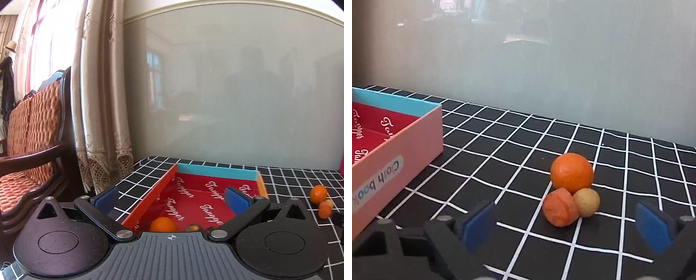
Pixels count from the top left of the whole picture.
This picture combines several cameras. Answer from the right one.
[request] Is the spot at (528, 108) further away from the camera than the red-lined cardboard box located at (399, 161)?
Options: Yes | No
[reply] Yes
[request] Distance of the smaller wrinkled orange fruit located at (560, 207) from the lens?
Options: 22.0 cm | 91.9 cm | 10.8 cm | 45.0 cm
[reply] 22.0 cm
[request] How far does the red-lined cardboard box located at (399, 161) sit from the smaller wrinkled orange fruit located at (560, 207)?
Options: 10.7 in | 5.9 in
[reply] 5.9 in
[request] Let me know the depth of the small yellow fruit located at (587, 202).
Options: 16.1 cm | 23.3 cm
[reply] 23.3 cm
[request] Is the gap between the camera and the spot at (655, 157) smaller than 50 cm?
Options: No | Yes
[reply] Yes
